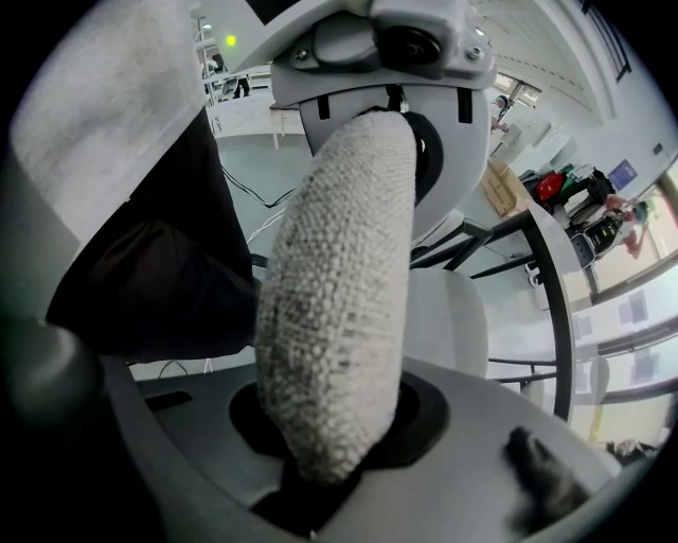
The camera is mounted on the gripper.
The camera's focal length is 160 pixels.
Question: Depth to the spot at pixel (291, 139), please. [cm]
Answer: 137.2 cm

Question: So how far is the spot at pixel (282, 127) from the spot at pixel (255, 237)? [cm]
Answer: 142.1 cm

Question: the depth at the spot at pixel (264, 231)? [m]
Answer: 0.971 m

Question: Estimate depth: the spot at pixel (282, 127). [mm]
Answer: 1343 mm

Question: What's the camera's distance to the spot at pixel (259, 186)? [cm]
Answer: 109.9 cm

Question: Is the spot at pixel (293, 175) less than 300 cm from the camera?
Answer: Yes

